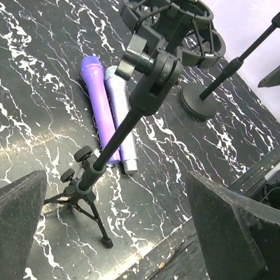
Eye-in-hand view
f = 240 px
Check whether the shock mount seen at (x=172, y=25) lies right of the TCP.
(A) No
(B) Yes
(B) Yes

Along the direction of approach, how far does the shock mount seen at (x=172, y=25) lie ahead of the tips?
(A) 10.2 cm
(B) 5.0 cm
(A) 10.2 cm

